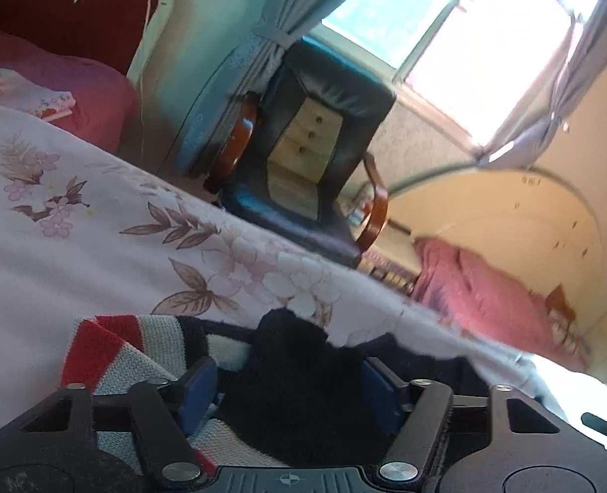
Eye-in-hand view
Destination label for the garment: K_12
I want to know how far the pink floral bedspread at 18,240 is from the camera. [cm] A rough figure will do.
17 centimetres
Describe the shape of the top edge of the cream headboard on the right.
Its top edge is a rounded arch.
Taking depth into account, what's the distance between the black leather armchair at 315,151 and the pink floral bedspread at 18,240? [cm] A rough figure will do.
129 centimetres
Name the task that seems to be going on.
Handling or folding clothing
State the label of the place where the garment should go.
The garment should go to K_12.
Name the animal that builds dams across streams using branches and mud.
The beaver builds dams across streams.
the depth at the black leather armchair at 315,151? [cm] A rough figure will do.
139 centimetres
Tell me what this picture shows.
A gripper is held over dark and striped fabric on a white floral cloth, with an office-style chair, a window with curtains and pink bedding in the background.
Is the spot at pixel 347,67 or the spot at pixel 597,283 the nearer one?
the spot at pixel 347,67
